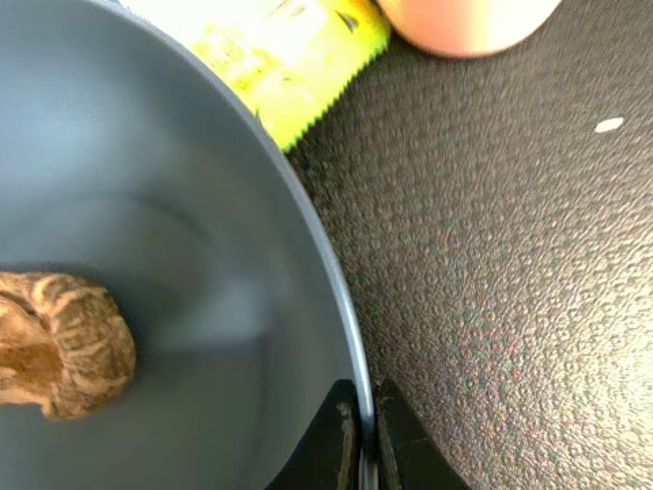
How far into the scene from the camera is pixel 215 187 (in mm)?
124

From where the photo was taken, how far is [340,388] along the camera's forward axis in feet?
0.28

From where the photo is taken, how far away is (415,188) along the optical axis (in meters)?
0.13

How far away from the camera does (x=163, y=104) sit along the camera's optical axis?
0.12 metres

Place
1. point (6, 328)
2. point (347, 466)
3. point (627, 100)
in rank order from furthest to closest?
point (6, 328)
point (627, 100)
point (347, 466)

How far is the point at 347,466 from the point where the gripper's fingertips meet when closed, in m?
0.03

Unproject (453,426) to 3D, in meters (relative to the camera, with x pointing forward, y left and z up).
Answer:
(0.127, -0.038, -0.053)

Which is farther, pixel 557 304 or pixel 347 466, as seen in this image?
pixel 557 304

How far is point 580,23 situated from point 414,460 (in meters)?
0.13

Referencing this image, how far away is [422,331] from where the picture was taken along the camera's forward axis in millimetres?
130

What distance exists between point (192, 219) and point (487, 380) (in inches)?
3.85

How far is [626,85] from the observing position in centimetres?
11.9

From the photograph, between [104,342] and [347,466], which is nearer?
[347,466]

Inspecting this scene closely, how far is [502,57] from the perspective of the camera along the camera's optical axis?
128 millimetres

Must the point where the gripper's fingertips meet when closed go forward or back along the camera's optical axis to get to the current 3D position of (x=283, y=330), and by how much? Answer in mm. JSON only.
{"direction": "forward", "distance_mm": 27}

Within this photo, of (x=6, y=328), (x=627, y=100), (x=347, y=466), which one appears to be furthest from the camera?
(x=6, y=328)

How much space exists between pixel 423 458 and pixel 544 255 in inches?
3.29

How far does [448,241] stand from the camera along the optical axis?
130 millimetres

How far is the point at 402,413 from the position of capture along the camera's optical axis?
0.07 metres

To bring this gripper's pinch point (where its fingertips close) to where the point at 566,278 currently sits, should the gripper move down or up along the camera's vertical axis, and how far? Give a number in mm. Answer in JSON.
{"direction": "up", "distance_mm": 24}

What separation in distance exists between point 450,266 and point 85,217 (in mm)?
115

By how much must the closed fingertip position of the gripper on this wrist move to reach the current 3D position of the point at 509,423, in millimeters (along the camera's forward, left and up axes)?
(28, -45, -18)

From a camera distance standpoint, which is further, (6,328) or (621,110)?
(6,328)

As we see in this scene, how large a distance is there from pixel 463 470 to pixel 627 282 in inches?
2.83

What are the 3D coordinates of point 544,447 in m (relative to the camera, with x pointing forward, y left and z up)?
(0.120, -0.062, -0.058)

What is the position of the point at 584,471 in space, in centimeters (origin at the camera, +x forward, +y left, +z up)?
(11.7, -7.2, -6.4)

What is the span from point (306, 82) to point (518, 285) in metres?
0.08
